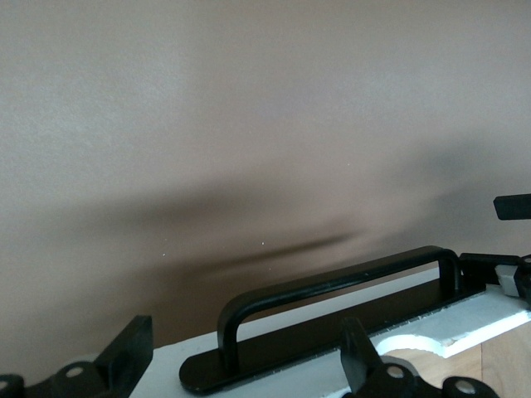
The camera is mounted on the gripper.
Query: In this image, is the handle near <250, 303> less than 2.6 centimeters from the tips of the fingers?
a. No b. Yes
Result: b. Yes
